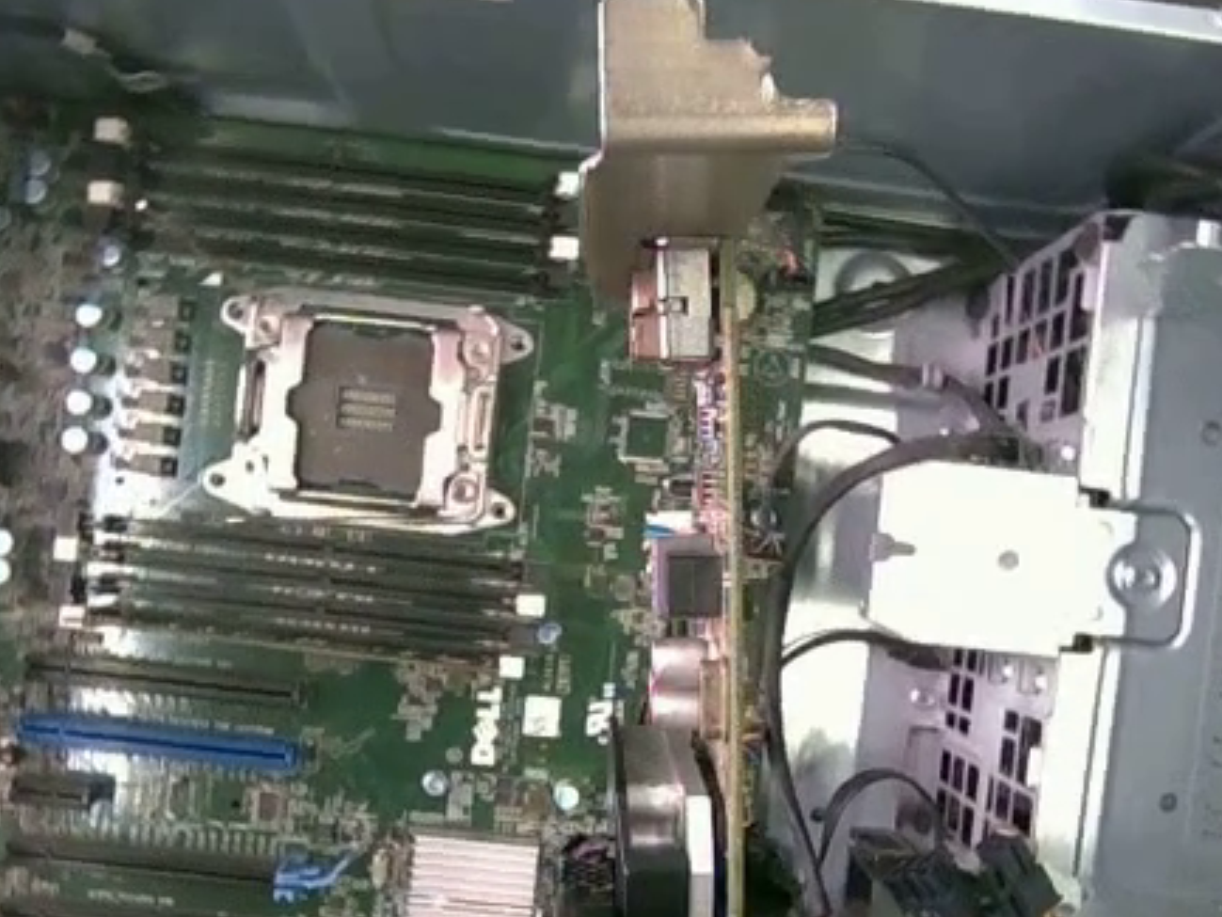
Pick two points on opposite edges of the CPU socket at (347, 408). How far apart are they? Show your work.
Actual size ~ 8.4 cm
Opposite edges: (238, 397), (491, 423)
Apparent size = sqrt((491 - 238)**2 + (423 - 397)**2) = 254 px
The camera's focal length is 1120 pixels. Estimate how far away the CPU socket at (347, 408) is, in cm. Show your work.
Distance = focal length * actual size / apparent size = 1120 * 8.4 / 254 = 37.0 cm
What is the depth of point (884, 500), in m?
0.29
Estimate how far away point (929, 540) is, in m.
0.29
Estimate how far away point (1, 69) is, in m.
0.34
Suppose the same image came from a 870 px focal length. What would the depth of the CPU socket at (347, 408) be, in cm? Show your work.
Distance = focal length * actual size / apparent size = 870 * 8.4 / 254 = 28.8 cm
